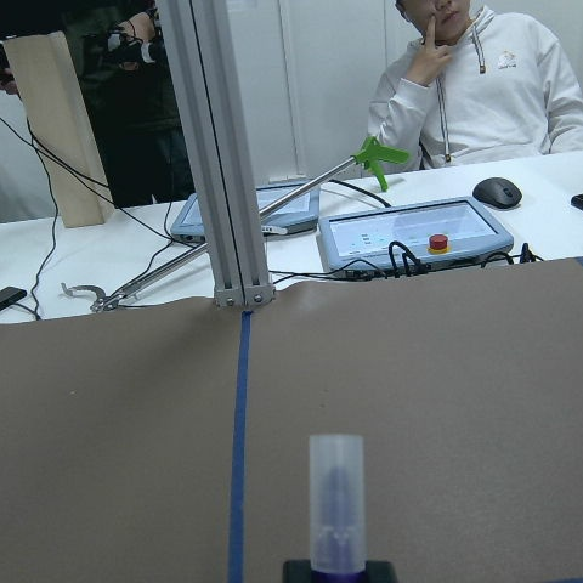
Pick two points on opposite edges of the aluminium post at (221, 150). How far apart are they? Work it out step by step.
Actual size ~ 6.1 cm
Edge pixels: (188, 157), (247, 145)
Size in pixels = sqrt((247 - 188)**2 + (157 - 145)**2) = 60 px
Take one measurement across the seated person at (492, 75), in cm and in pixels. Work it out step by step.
Actual size ~ 52.3 cm
Edge pixels: (375, 89), (571, 67)
Size in pixels = sqrt((571 - 375)**2 + (89 - 67)**2) = 197 px
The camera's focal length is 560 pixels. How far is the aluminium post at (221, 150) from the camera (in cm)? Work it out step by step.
Distance = focal length * actual size / size in pixels = 560 * 6.1 / 60 = 56.9 cm
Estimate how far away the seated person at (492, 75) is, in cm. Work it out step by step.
Distance = focal length * actual size / size in pixels = 560 * 52.3 / 197 = 148.7 cm
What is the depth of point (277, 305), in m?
0.657
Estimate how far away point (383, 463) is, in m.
0.432
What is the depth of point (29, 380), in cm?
58.4
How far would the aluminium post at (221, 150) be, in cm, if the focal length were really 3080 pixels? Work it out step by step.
Distance = focal length * actual size / size in pixels = 3080 * 6.1 / 60 = 313.1 cm
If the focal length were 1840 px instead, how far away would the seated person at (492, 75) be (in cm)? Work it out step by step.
Distance = focal length * actual size / size in pixels = 1840 * 52.3 / 197 = 488.5 cm
